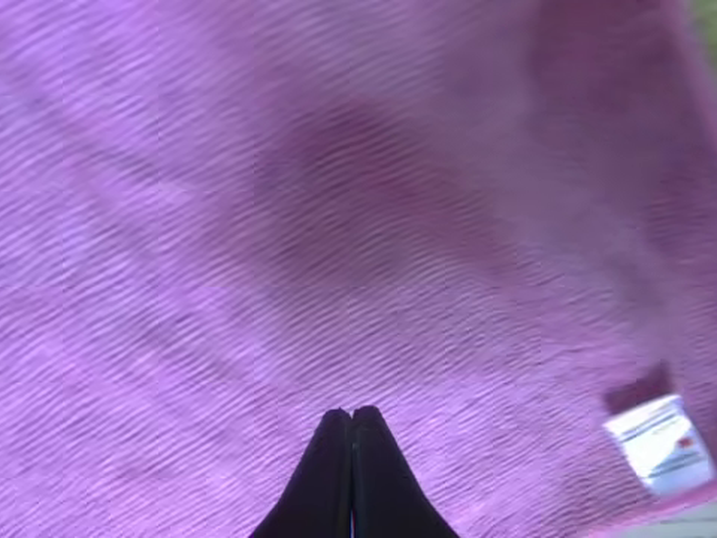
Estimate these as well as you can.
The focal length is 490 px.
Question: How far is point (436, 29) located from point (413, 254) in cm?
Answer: 5.7 centimetres

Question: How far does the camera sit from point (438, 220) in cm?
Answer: 13.0 centimetres

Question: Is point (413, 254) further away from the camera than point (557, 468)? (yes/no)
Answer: no

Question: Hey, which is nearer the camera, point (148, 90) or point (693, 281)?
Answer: point (148, 90)

